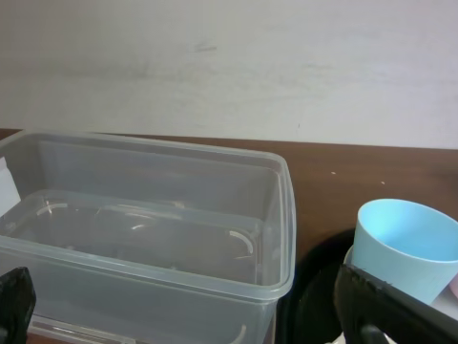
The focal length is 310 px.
Q: Which way does the blue cup travel if it's shoved inward, toward the photo's middle, left or right?
A: left
Q: If the camera panned left, would the blue cup's distance from the centre of the view grow?
A: yes
